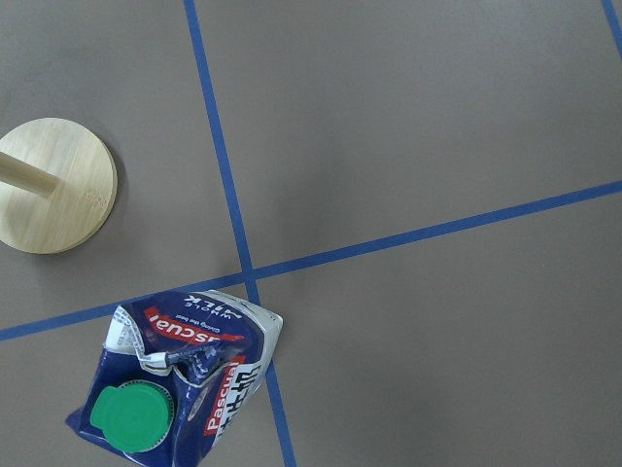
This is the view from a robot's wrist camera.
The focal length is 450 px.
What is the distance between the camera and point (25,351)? Approximately 40.9 centimeters.
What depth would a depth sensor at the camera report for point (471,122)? Approximately 42.6 centimeters.
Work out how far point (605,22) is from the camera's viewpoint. Approximately 43.5 centimeters.
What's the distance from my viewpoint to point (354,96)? Approximately 43.1 centimeters.
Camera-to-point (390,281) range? Approximately 41.0 centimeters.
